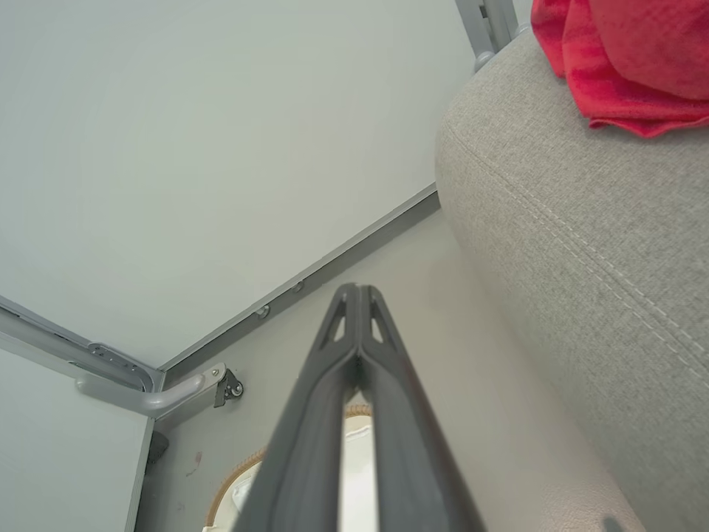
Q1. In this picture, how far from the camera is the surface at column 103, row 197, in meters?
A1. 0.585

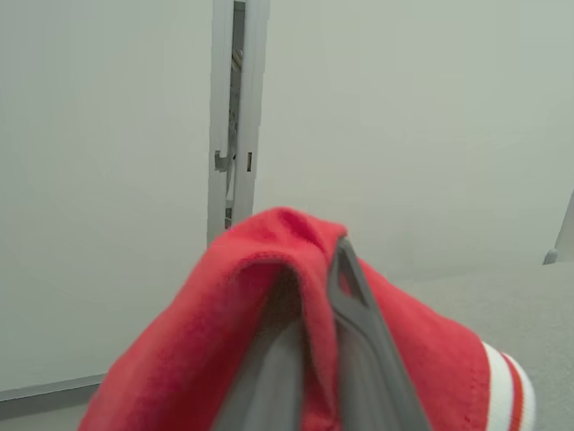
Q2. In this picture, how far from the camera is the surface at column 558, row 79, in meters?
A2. 0.927

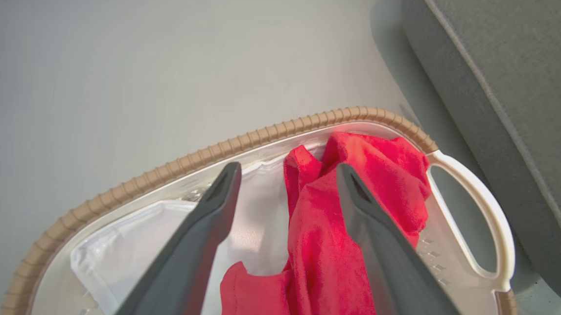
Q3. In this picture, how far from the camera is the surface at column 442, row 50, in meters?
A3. 0.300

